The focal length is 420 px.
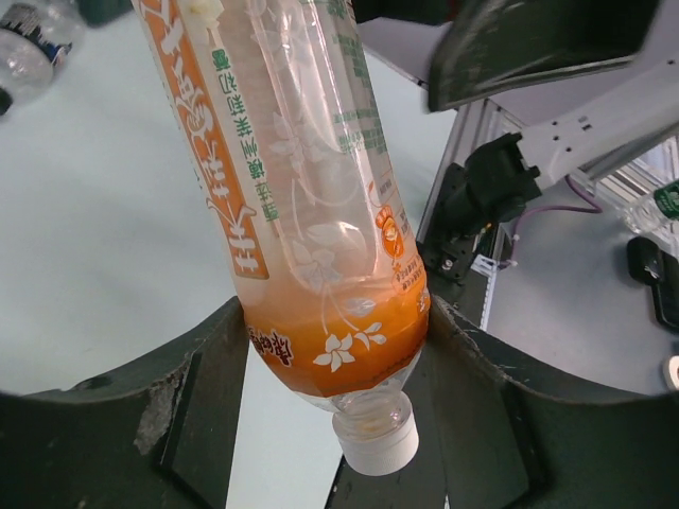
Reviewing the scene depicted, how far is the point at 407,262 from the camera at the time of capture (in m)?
0.124

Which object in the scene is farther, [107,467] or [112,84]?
[112,84]

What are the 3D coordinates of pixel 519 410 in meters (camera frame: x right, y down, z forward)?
(0.027, 0.024, 0.064)

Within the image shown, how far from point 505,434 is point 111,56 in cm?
58.4

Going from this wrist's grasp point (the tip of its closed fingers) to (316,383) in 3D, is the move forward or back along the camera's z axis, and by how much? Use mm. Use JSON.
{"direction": "back", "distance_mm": 30}

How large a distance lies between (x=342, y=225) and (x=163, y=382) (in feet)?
0.189

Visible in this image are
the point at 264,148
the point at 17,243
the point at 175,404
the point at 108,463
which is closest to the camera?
the point at 108,463

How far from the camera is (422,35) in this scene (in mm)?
704

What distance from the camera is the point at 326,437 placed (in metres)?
0.407

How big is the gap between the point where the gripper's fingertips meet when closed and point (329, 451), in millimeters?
305

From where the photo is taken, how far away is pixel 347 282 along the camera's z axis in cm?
11.4

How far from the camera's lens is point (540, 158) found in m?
0.447

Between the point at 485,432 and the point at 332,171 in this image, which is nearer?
the point at 485,432

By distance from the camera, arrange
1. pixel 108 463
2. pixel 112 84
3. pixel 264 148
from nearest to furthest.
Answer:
pixel 108 463, pixel 264 148, pixel 112 84

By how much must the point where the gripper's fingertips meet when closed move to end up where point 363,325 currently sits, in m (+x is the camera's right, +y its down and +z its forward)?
(0.007, 0.001, -0.034)

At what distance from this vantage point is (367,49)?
719 millimetres

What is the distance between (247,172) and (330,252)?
0.100 ft

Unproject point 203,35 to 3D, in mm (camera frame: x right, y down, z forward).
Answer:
(-34, -55, 101)

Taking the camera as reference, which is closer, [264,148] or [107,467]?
[107,467]

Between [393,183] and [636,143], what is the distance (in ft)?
2.588

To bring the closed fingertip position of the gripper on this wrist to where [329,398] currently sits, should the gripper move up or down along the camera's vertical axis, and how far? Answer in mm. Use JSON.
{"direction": "down", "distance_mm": 24}

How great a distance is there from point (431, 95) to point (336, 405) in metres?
0.095

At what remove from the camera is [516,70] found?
0.122 metres

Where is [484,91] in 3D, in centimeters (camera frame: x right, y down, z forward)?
(4.0, -4.8, 11.8)

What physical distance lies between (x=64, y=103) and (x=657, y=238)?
97.2 cm

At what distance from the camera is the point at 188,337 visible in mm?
107

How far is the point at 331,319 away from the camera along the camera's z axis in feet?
0.374
